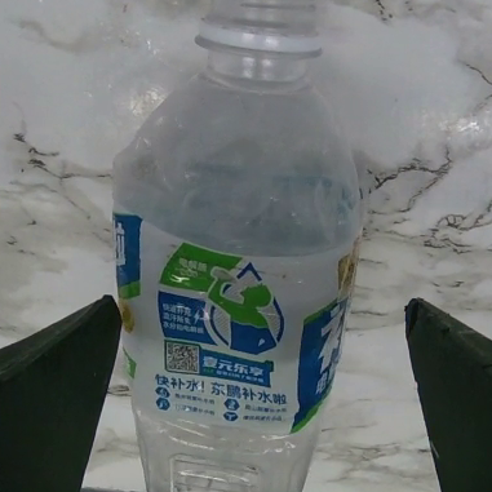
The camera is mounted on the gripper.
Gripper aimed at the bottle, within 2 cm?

no

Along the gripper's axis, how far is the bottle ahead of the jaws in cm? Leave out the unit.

1.2

